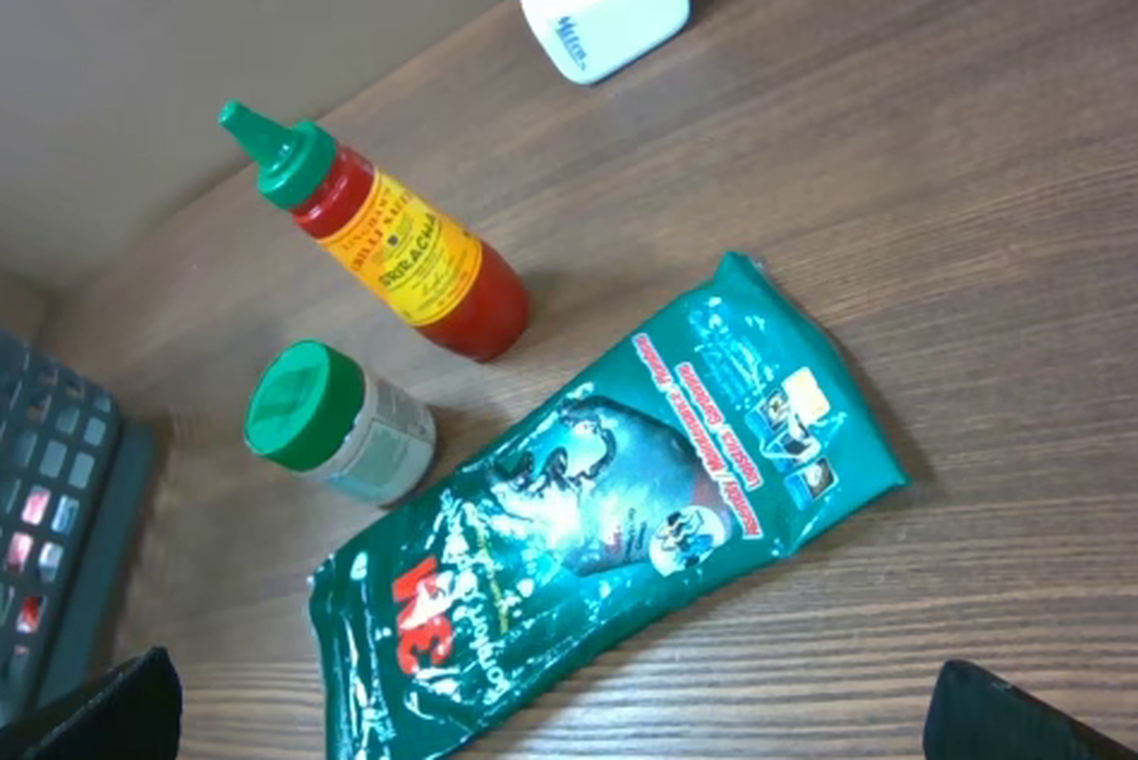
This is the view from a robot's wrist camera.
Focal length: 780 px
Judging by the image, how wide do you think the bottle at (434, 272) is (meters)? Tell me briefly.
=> Maybe 0.047 metres.
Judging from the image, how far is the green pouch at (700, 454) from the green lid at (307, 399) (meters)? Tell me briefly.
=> Roughly 0.192 metres.
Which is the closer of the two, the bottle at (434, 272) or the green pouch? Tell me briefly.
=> Closer: the green pouch
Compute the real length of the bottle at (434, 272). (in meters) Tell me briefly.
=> It's about 0.177 metres long.
